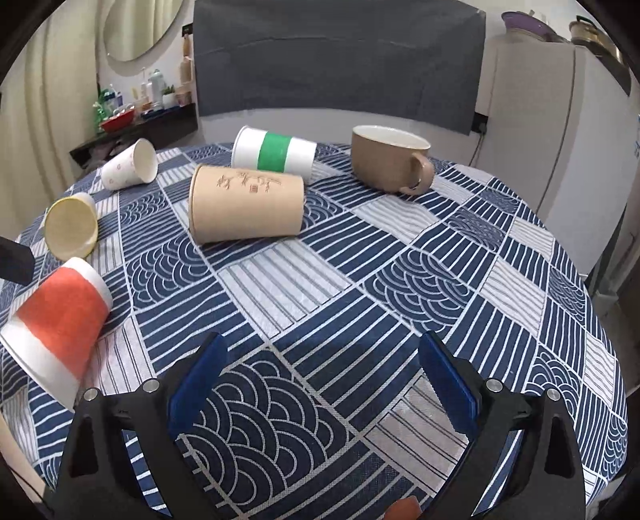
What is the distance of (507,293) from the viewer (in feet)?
0.567

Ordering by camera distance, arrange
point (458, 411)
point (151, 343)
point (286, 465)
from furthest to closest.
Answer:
1. point (151, 343)
2. point (286, 465)
3. point (458, 411)

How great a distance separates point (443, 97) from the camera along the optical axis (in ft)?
2.240

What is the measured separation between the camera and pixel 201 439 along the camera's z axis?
0.305 ft

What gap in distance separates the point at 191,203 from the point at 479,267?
25.1 cm

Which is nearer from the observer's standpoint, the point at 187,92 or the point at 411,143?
the point at 411,143

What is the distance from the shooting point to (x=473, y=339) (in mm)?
142

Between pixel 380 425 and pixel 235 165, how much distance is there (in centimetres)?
27.1

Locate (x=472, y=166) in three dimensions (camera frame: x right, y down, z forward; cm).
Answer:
(66.0, -43.2, 84.3)

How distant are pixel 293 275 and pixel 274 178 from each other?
76 mm

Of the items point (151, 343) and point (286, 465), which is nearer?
point (286, 465)

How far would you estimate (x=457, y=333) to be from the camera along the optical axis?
146mm

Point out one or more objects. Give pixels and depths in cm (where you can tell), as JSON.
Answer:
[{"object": "brown ceramic mug", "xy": [390, 160], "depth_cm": 24.5}, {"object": "white fridge", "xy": [560, 140]}]

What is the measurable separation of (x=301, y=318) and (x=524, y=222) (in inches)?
14.05

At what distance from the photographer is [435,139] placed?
813mm

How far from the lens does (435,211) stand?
0.265 metres

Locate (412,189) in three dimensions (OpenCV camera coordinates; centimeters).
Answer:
(11.4, -9.6, 27.6)

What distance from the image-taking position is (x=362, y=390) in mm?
121
